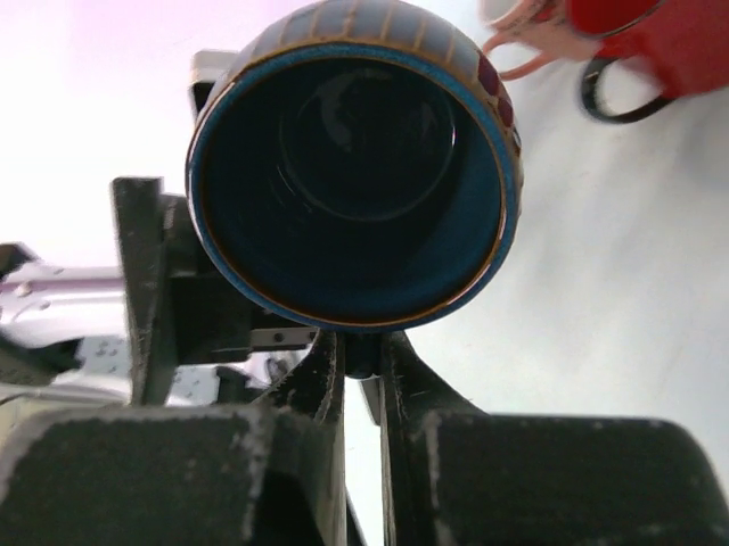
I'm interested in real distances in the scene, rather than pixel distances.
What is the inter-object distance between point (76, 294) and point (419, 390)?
0.387m

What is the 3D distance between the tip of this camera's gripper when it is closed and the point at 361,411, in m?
0.388

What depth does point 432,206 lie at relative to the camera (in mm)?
139

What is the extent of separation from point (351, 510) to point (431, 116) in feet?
1.522

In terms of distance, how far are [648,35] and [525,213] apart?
157mm

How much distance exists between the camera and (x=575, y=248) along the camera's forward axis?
312 mm

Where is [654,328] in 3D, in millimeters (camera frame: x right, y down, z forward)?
(162, 30, 252)

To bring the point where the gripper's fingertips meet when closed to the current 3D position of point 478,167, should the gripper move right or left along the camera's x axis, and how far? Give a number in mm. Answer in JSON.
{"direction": "right", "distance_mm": 31}

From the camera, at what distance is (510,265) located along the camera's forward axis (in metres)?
0.364

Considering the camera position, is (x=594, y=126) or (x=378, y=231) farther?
(x=594, y=126)

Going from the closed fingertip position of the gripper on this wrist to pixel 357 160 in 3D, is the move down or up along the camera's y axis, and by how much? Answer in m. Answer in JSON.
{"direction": "up", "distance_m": 0.053}

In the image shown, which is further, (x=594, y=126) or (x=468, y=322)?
(x=468, y=322)

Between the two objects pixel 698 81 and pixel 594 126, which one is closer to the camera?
pixel 698 81

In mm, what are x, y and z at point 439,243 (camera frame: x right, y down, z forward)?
(20, -9, 131)

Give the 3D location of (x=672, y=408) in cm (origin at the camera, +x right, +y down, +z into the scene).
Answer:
(16.0, 7.1, 23.3)

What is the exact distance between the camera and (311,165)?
0.139 metres

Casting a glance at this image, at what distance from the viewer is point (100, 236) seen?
791mm

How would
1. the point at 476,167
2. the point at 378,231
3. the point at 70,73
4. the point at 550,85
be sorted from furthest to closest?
the point at 70,73
the point at 550,85
the point at 378,231
the point at 476,167

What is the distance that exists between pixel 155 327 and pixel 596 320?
0.256m

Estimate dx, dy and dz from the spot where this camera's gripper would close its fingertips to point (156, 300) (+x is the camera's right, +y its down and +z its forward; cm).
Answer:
(-9.1, -0.6, 4.3)

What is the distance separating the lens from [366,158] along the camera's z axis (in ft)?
0.457

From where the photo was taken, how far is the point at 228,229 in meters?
0.120

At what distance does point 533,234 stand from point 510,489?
343mm

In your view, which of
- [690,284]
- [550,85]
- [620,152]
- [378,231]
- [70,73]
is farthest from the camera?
[70,73]

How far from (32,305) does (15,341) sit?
4.7 centimetres

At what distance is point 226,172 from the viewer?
0.117 m

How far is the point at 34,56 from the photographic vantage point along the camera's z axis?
65.5cm
